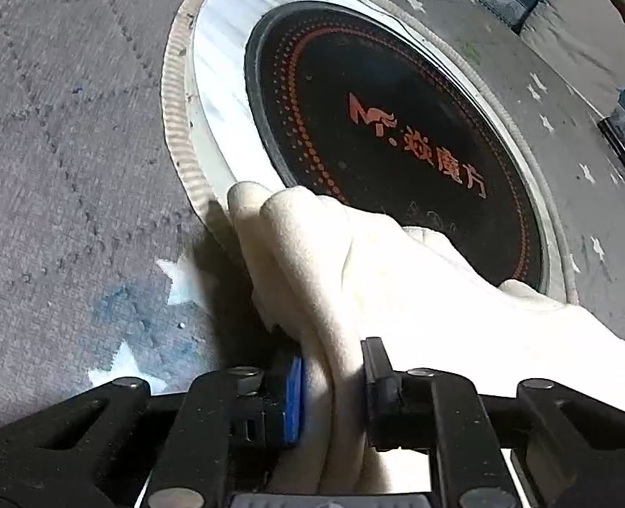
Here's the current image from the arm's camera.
The distance from the camera to the spot at pixel (112, 375) is 0.138 meters.
Between the spot at pixel (47, 255) and the spot at pixel (336, 87), the more distant from the lens is the spot at pixel (336, 87).
Seen from the camera, the spot at pixel (471, 499) lies at a depth of 0.060 meters.
The segment joining the spot at pixel (336, 87) and the spot at pixel (471, 499) has a length of 0.251 meters.
The estimated depth of the spot at pixel (402, 386) from the camera is 0.110 meters.
The spot at pixel (113, 199) is at a depth of 0.164 meters.
